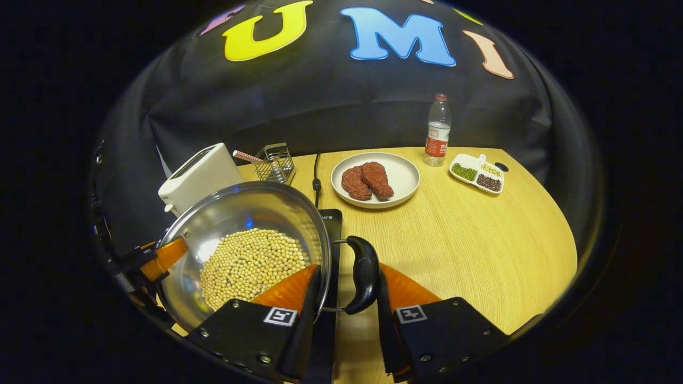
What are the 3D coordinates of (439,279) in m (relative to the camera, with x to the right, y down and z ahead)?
(0.149, 0.145, 0.204)

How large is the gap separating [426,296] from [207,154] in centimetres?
45.7

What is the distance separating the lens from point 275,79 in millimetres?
364

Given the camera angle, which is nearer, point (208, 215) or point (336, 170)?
point (208, 215)

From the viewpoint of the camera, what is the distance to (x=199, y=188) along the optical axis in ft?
0.88

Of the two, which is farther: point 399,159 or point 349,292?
point 399,159

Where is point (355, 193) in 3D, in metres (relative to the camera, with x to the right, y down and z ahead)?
(0.027, -0.006, 0.362)

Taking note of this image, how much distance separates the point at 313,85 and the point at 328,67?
78mm

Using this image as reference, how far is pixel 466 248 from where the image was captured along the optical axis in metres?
0.23

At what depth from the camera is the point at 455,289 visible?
7.05 inches

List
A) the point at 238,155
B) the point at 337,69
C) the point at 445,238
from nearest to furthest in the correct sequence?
the point at 445,238
the point at 238,155
the point at 337,69

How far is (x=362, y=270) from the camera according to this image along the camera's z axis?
0.12 m

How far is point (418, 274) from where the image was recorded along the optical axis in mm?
219

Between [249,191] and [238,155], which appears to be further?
[238,155]

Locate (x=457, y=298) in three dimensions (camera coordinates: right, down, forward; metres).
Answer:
(0.063, 0.064, 0.061)

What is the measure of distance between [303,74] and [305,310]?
0.55m

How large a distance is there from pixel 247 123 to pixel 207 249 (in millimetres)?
469

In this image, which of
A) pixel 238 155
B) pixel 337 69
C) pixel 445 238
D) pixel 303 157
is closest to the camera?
pixel 445 238

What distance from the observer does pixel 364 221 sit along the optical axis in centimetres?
32.5

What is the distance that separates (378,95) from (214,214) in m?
0.51

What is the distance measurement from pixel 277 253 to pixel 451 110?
0.63 metres

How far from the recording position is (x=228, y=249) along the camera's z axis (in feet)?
0.68

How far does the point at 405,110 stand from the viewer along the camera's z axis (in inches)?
17.19
